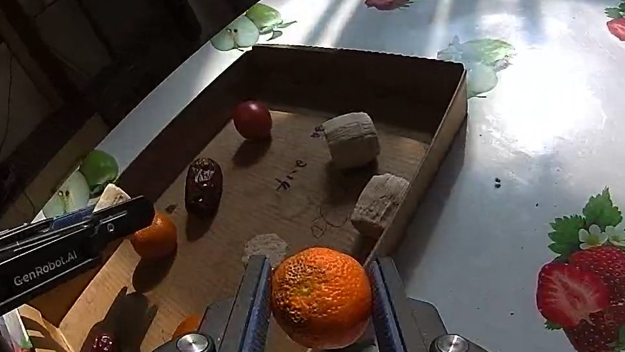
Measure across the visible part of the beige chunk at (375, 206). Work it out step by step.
Actual size ≈ 3.5 cm
Opposite edges: (361, 233), (393, 175)
Size in the image = √((393 - 361)² + (233 - 175)²) = 66 px
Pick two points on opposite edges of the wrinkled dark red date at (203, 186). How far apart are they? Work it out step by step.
Actual size ≈ 4.2 cm
Opposite edges: (201, 217), (206, 158)
Size in the image = √((206 - 201)² + (217 - 158)²) = 59 px
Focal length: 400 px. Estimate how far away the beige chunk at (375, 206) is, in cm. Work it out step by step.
Depth = focal length × actual size / size in the image = 400 × 3.5 / 66 = 21.2 cm
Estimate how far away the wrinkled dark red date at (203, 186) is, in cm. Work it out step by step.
Depth = focal length × actual size / size in the image = 400 × 4.2 / 59 = 28.5 cm
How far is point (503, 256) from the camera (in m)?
0.188
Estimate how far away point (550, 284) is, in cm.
16.8
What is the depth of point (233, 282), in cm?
22.8
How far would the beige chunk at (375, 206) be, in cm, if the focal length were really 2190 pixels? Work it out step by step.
Depth = focal length × actual size / size in the image = 2190 × 3.5 / 66 = 116.1 cm
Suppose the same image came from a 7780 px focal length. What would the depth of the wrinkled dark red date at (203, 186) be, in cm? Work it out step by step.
Depth = focal length × actual size / size in the image = 7780 × 4.2 / 59 = 553.8 cm
